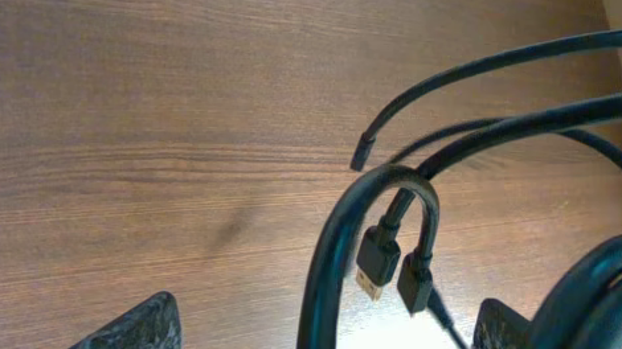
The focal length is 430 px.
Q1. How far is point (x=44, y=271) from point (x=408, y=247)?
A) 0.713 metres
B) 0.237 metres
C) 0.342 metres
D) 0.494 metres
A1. C)

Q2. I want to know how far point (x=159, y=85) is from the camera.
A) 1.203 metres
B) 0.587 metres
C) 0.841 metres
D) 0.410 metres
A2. D)

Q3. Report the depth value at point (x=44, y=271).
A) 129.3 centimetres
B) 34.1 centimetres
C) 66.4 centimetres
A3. B)

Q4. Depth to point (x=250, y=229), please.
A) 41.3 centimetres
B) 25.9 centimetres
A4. A)

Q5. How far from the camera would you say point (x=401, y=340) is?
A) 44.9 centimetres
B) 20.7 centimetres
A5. A)

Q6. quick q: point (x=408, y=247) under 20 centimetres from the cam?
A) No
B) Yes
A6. A)

